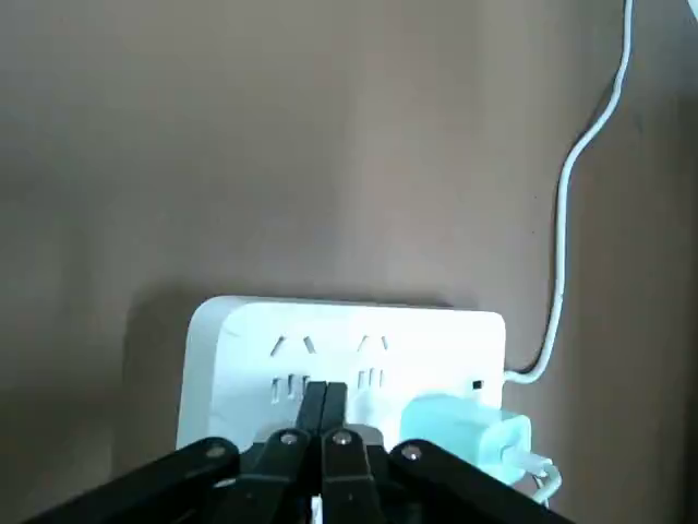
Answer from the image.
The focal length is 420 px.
Prompt: closest to cam between the power strip seen at <252, 354> and the phone charger seen at <454, 431>?
a. the phone charger
b. the power strip
Response: b. the power strip

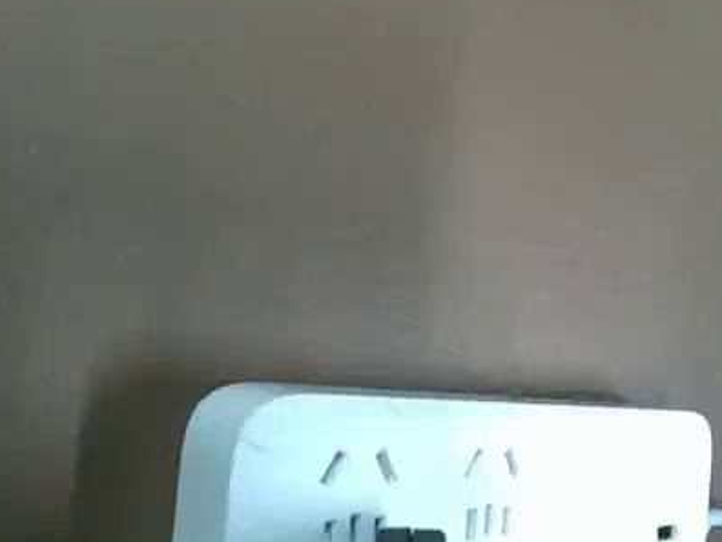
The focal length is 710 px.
Prompt: closest to cam between point <708, 274> and the power strip seen at <449, 500>?
a. the power strip seen at <449, 500>
b. point <708, 274>
Response: a. the power strip seen at <449, 500>

